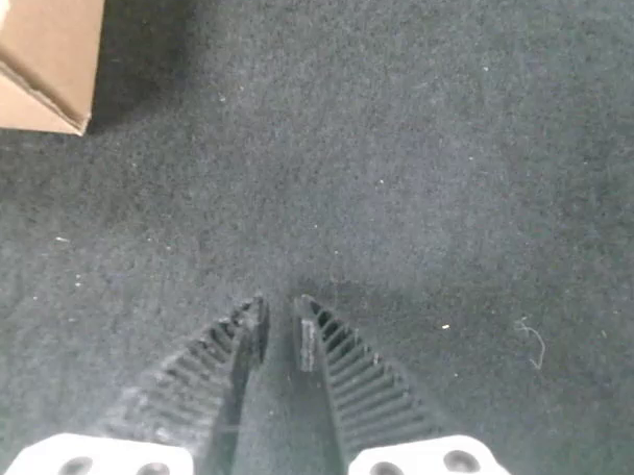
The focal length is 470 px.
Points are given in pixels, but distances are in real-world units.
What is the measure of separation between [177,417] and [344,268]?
0.07 meters

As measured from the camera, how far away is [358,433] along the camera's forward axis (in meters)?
0.09

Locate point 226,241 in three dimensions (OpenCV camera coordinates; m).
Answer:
(-0.027, 0.001, 0.140)

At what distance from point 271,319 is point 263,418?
0.089 ft

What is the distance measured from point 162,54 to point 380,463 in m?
0.13

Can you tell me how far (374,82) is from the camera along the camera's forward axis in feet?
0.49

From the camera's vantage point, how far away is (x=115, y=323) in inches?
5.33

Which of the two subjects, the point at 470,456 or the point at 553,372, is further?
the point at 553,372

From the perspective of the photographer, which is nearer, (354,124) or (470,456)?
(470,456)

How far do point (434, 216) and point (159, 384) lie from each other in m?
0.09

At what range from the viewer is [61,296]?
13.4 centimetres

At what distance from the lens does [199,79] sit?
14.4 centimetres

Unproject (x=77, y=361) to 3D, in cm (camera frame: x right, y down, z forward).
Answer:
(-6.7, 3.5, 13.3)

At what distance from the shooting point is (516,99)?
0.500 feet

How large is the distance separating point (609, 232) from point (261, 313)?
113 mm

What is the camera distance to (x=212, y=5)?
147 mm

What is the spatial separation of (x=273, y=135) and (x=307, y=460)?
9.4cm

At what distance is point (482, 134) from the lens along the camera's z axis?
150mm

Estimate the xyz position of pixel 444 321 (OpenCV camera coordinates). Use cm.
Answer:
(3.9, 2.5, 14.5)

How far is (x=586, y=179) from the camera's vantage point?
0.15 m
